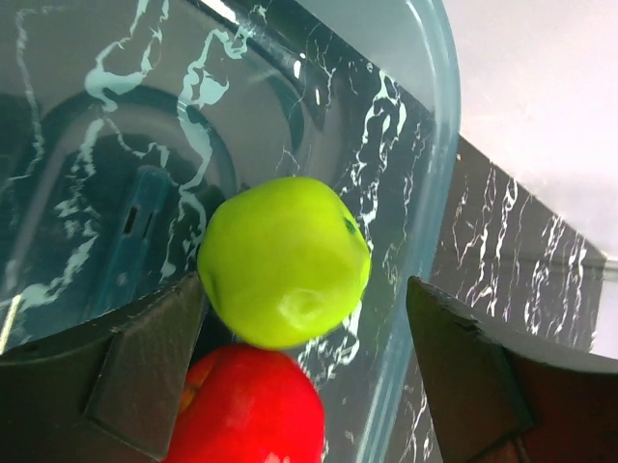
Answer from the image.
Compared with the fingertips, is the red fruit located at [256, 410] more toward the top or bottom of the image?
bottom

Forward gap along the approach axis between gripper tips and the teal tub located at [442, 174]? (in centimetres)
about 17.5 centimetres

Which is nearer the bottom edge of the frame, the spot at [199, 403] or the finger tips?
the spot at [199, 403]

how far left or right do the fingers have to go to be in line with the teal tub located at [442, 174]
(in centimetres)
right: 11.7 centimetres

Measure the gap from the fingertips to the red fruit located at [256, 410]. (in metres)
about 0.056 metres

